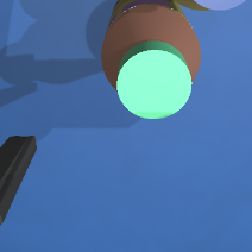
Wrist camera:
**Under 400 millimeters from the camera, the point at column 165, row 71? True or false?**
true

**Is distance camera to the bottle near column 152, row 52 smaller than 60 millimeters? True or false?**
false

**By what amount is the point at column 153, row 213 deeper than the point at column 149, row 101 (mm)?**
178 millimeters

**Along the viewing direction, how far away is the point at column 43, row 119 (mm)?**
290 millimeters

**How much distance separates the camera from the point at column 207, row 205 (mm)?**
328 millimeters

